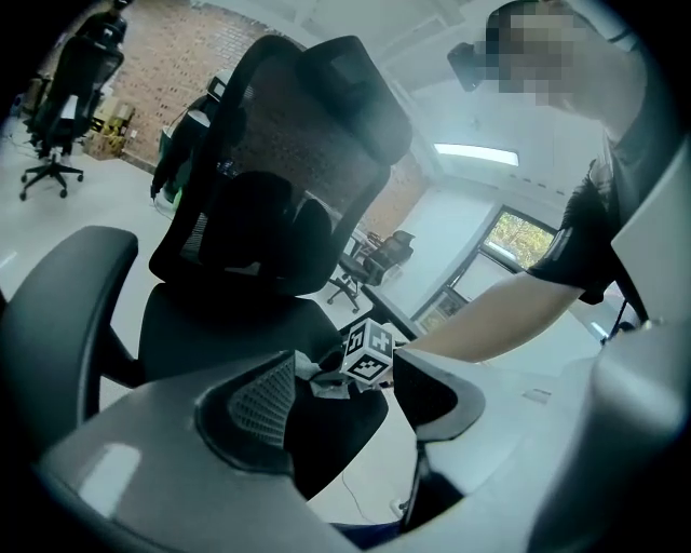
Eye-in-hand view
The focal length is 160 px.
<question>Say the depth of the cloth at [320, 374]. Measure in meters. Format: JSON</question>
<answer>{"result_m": 0.327}</answer>
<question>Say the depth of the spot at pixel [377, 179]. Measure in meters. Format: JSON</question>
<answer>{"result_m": 0.476}</answer>
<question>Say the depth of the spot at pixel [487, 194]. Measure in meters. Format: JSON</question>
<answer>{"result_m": 1.955}</answer>
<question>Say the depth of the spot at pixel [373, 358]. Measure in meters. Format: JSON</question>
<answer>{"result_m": 0.237}</answer>
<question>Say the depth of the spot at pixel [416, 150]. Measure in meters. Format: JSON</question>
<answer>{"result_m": 2.291}</answer>
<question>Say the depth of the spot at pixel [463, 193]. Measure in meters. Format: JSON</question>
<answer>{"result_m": 2.267}</answer>
